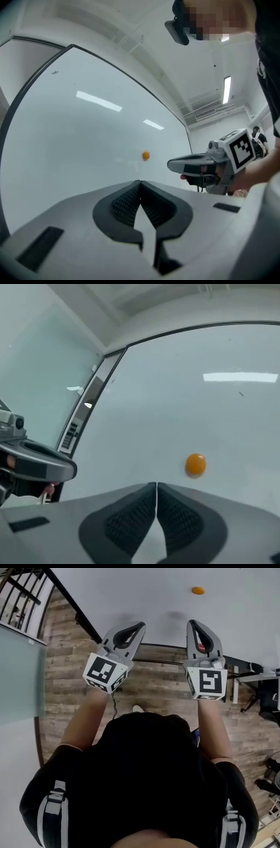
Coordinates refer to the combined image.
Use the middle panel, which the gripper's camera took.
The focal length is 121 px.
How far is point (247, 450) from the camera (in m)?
0.149
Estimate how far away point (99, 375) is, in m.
1.484
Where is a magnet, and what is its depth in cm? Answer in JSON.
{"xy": [196, 465], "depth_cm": 17.4}
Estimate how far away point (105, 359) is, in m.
1.464
